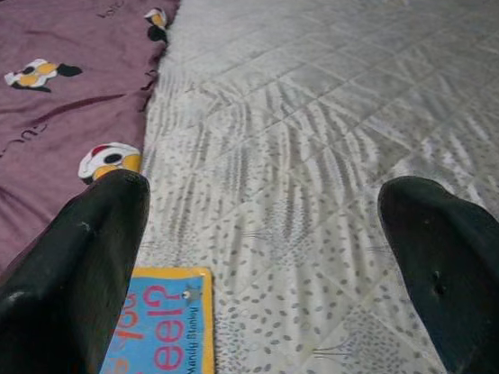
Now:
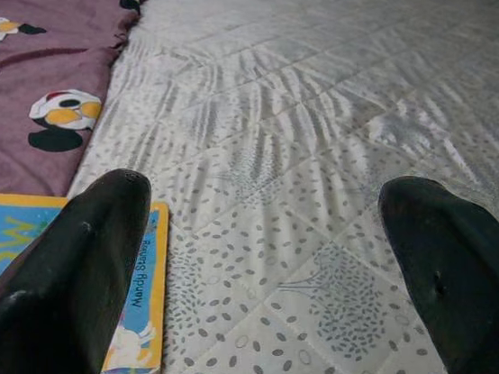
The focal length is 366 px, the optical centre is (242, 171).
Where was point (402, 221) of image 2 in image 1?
on the gripper
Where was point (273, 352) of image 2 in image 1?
out of view
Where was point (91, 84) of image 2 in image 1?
[130, 134]
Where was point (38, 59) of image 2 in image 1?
[79, 109]
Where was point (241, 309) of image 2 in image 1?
out of view
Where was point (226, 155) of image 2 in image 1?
[259, 210]
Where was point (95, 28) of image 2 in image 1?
[127, 65]
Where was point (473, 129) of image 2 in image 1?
[498, 172]
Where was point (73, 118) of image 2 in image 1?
hidden
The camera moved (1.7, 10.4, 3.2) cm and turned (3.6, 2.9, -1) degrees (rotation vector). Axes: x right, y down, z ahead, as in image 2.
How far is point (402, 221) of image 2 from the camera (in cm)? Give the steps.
Same point in image 1: it moves with the camera, so can't triangulate
Depth by eye ≈ 9.0 cm
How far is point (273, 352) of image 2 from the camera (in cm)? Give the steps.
Same point in image 1: out of view, so can't triangulate
Depth by eye ≈ 28.1 cm
